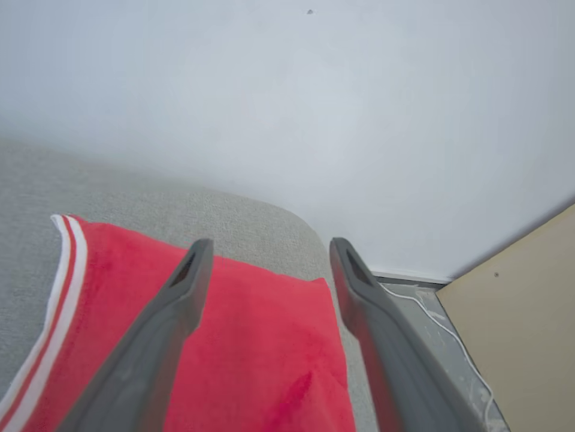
**what is distance of pixel (209, 33) to the camera
No need to be exact.**
Looking through the camera, pixel (209, 33) is about 31 cm away.

**Which one is closer to the lens, pixel (123, 201) or pixel (553, 81), in this image?**
Checking pixel (123, 201) against pixel (553, 81), the one with less depth is pixel (123, 201).

**If you measured from the camera, would pixel (94, 86) or pixel (8, 170) be closer?**
In the depth comparison of pixel (94, 86) and pixel (8, 170), the closer one is pixel (8, 170).

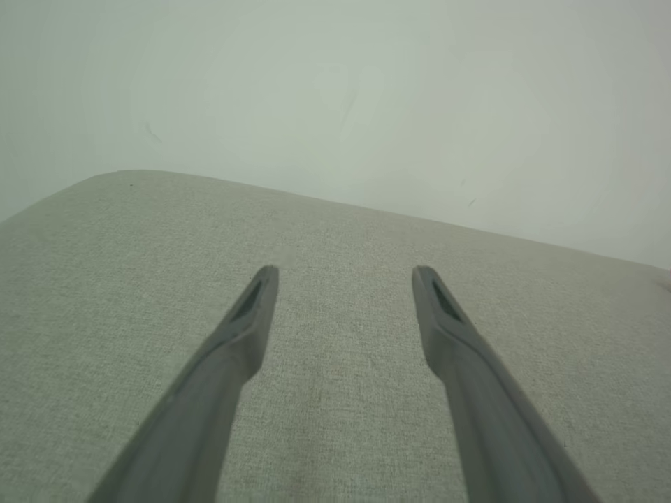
**what is distance of pixel (33, 318) to the camera
No need to be exact.**
Looking through the camera, pixel (33, 318) is about 22 cm away.

**Which one is closer to the lens, pixel (360, 223) or pixel (444, 165), in this image?**
Checking pixel (360, 223) against pixel (444, 165), the one with less depth is pixel (360, 223).

**If you measured from the camera, would pixel (212, 219) or pixel (656, 246) be closer?**
In the depth comparison of pixel (212, 219) and pixel (656, 246), the closer one is pixel (212, 219).

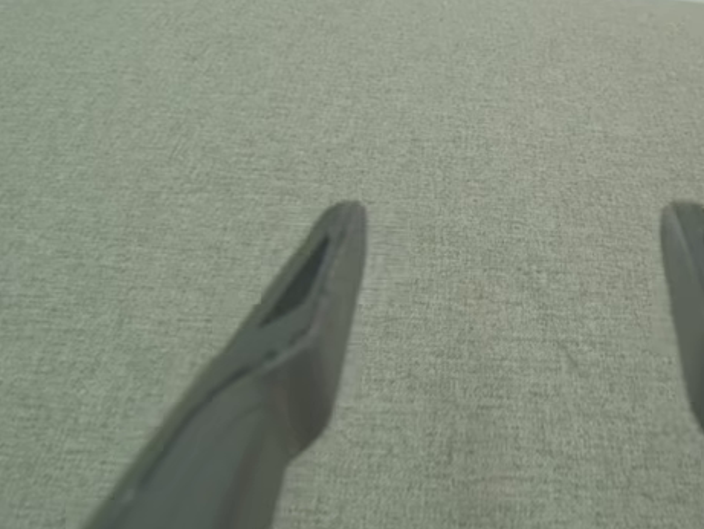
**what is distance of pixel (552, 78) to the camera
No need to be exact.**
Looking through the camera, pixel (552, 78) is about 31 cm away.

**Which one is closer to the lens, pixel (339, 230) or pixel (617, 347), in this image?**
Checking pixel (339, 230) against pixel (617, 347), the one with less depth is pixel (339, 230).

**If you measured from the camera, would pixel (578, 298) or pixel (290, 20) be closer?**
In the depth comparison of pixel (578, 298) and pixel (290, 20), the closer one is pixel (578, 298).

